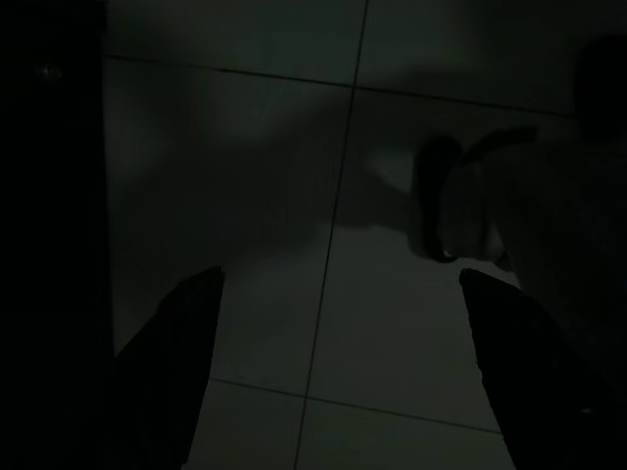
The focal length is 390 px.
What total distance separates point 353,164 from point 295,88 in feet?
0.428

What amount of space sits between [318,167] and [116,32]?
0.325 m

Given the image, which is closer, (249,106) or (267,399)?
(249,106)

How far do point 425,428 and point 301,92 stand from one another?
610mm

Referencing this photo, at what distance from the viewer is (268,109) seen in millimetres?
540

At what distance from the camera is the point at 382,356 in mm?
662

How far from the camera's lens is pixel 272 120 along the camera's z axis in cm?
54.5

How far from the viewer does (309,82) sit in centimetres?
52.7

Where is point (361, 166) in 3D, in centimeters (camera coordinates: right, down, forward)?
(6.5, -9.8, 55.8)

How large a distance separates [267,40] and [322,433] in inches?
25.94

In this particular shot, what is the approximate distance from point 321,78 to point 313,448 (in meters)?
0.647

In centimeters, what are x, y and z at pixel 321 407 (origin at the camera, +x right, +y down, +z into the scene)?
(1.2, 30.7, 69.8)

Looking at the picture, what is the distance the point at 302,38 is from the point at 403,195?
25.2 cm

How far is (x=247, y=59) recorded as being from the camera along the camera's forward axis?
0.522 metres

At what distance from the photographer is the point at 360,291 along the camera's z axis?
0.622m

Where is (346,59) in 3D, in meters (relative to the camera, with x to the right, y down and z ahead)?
(0.041, -0.233, 0.515)

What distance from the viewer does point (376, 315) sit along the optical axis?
636mm

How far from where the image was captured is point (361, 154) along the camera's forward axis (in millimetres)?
553

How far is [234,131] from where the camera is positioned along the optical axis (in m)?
0.553
